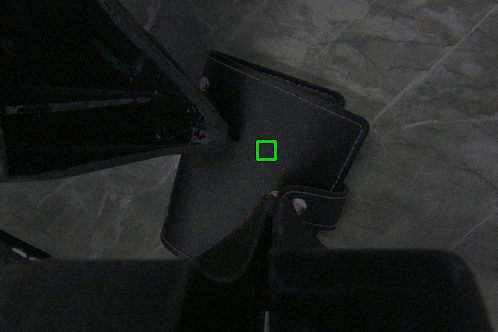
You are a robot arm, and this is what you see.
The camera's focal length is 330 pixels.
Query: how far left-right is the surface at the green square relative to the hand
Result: left by 0.6 centimetres
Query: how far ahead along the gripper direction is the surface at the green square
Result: 2.5 centimetres
